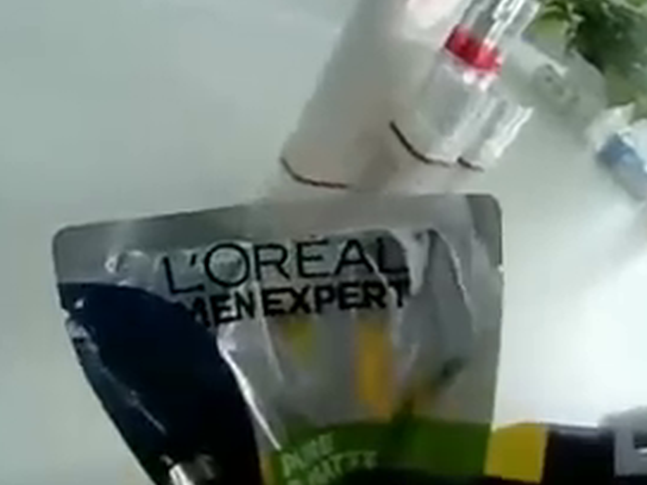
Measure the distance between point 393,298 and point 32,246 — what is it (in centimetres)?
15.2

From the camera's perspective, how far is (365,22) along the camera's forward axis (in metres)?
0.19

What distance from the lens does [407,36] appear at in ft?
0.65

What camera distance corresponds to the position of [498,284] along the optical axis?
13.0 cm

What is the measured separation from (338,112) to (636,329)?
41.3cm

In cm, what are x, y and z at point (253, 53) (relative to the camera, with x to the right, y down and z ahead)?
(-5.4, -16.3, 40.8)

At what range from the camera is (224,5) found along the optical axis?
1.530ft

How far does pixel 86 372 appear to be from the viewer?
105 mm

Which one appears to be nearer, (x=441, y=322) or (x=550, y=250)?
(x=441, y=322)

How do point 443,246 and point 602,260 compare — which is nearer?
point 443,246

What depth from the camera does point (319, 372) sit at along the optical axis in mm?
128

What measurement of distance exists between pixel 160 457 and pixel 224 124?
24.1cm

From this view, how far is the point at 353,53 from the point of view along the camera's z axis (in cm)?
20.3

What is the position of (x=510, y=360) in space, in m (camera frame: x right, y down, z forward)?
(0.119, 0.069, 0.293)

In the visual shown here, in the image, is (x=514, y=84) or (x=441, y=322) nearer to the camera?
(x=441, y=322)

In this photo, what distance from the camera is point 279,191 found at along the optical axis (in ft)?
0.84

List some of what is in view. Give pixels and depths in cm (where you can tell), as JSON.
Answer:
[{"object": "tall white tube", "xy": [400, 39], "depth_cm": 19.6}, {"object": "green plant", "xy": [619, 39]}, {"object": "slim red-banded bottles", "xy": [465, 86], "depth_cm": 20.3}]

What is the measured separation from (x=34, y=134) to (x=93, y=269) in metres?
0.17
